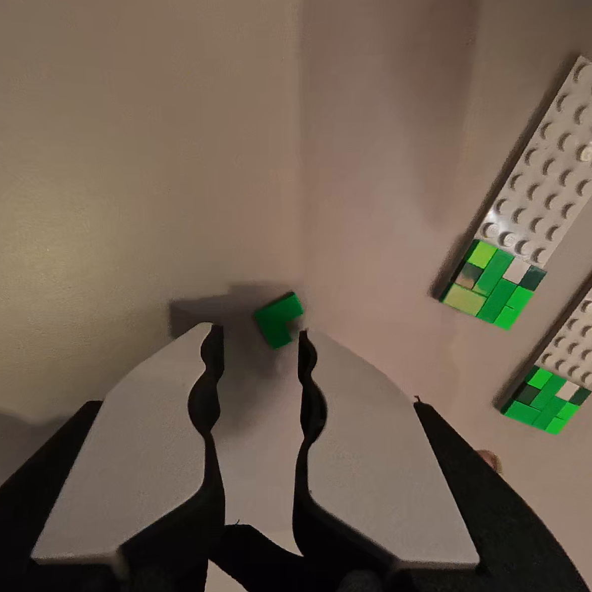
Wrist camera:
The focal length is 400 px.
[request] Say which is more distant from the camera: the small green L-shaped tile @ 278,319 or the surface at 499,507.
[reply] The small green L-shaped tile @ 278,319
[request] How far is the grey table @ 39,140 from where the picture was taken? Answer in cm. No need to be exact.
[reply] 12 centimeters
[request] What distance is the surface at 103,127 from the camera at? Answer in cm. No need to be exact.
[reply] 12 centimeters
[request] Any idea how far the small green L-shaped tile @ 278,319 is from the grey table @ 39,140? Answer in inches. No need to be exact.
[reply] 3 inches
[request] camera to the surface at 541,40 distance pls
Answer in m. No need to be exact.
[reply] 0.14 meters
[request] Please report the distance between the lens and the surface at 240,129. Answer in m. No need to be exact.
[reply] 0.13 meters
